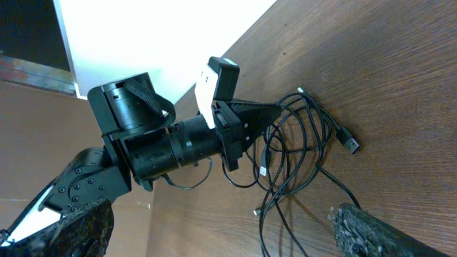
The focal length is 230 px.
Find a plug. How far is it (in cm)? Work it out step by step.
Pixel: (345, 136)
Endpoints: (339, 129), (355, 151)
Size in pixels = √((355 − 339)² + (151 − 129)²) = 27 px
Real size ≈ 3.0 cm
Depth = focal length × real size / size in pixels = 230 × 3.0 / 27 = 25.6 cm
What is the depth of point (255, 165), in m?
0.386
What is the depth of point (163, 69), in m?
0.710
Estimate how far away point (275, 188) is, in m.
0.336
